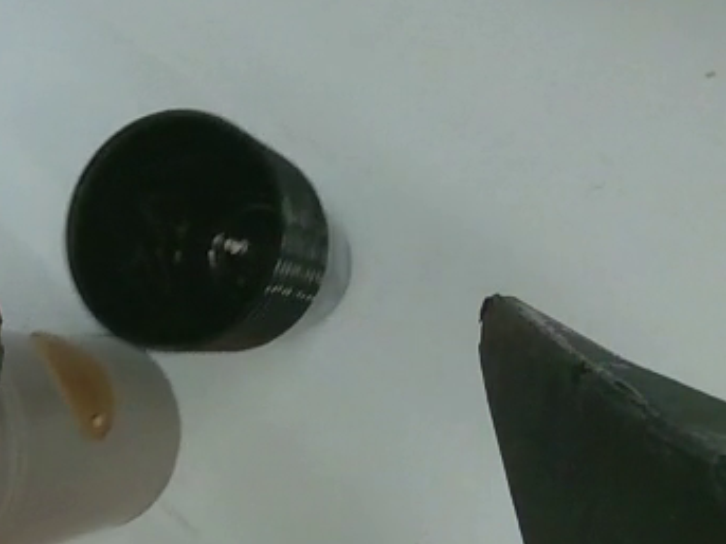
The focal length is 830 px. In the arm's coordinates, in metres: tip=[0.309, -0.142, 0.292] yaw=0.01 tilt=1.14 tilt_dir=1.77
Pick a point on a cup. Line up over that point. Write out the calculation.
Cup: at (204, 244)
Where the gripper would land: (467, 375)
Gap right in the picture ≈ -0.107 m
Gap up in the picture ≈ 0.061 m
Picture right, in the arm's axes = (cos(yaw), sin(yaw)) = (cos(0.01), sin(0.01)) = (1.000, 0.010)
Picture up, in the arm's axes = (-sin(yaw), cos(yaw)) = (-0.010, 1.000)
Move = gap right × picture right + gap up × picture up = -0.107 × (1.000, 0.010) + 0.061 × (-0.010, 1.000) = (-0.108, 0.060) m
New position = tip + move = (0.309, -0.142) + (-0.108, 0.060) = (0.201, -0.082) m
Distance to move = √((-0.108)² + 0.060²) = 0.124 m
Lined up to begin with (within 0.02 m)? 0.124 ≥ 0.02, so no
